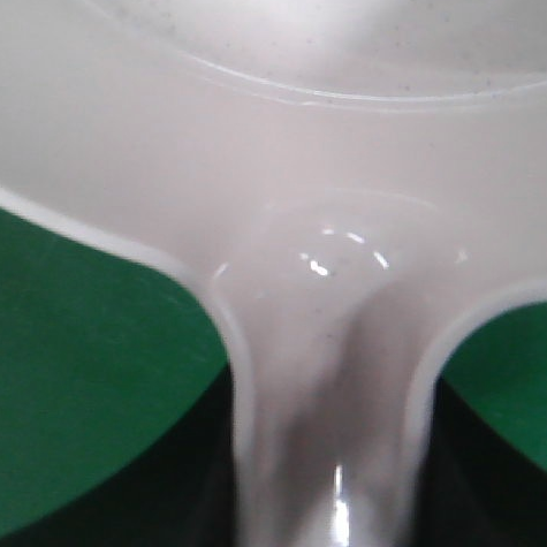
Q: How far is the pan near [343, 133] beyond where the jaws currently end, along the gripper axis in mm? Answer in JSON.
A: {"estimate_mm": 28}
Q: Depth estimate for the handle near [326, 432], please. In mm, please. Answer in JSON.
A: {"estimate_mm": 97}
Q: what in-plane offset gets the end effector aligned with the pan near [343, 133] in the wrist cam view
In mm, please. Answer in JSON. Count right and down as positive.
A: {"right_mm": 4, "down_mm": -49}
